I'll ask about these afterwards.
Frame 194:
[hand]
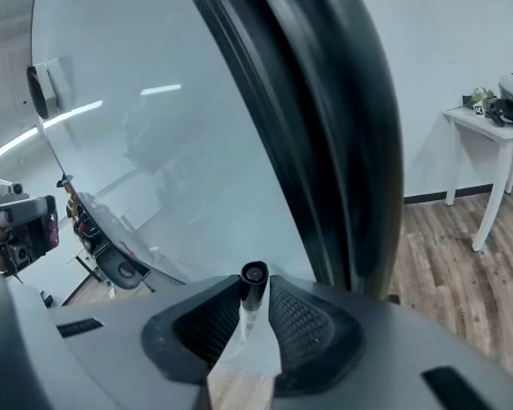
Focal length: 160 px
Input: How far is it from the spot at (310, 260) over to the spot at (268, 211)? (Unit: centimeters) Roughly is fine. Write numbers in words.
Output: Four centimetres
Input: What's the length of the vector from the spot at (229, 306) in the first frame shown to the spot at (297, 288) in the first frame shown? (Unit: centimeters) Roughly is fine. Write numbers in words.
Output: Four centimetres
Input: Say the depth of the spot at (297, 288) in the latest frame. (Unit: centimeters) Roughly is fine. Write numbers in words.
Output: Eight centimetres
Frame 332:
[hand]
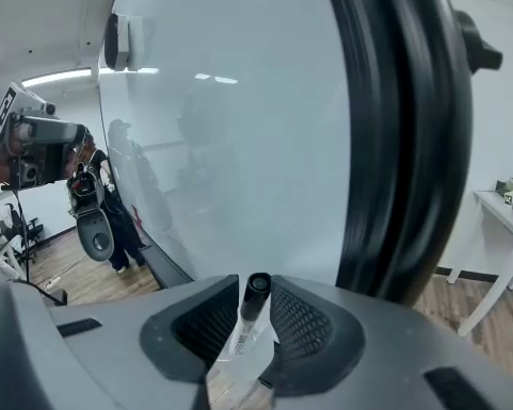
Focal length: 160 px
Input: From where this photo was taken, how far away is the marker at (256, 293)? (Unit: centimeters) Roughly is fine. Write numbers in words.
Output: Ten centimetres
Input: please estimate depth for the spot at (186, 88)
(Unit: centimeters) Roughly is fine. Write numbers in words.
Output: Eleven centimetres
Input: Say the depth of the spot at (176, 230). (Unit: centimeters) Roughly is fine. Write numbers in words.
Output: Twenty-three centimetres
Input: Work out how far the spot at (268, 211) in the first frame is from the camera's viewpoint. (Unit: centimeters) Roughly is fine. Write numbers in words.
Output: Eight centimetres
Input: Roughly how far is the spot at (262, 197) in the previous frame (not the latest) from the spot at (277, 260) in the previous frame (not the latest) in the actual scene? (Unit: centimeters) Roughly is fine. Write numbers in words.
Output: Five centimetres
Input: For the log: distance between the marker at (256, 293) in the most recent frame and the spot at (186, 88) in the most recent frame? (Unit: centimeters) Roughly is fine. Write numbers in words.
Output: Seventeen centimetres
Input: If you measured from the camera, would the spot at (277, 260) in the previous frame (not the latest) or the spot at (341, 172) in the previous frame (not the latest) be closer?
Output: The spot at (341, 172) in the previous frame (not the latest)
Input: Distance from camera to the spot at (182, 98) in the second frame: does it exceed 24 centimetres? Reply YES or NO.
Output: NO
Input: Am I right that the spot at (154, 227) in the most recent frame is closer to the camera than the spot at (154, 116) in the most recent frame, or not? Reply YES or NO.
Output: NO
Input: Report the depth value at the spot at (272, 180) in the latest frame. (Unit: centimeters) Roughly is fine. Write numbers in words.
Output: Nine centimetres
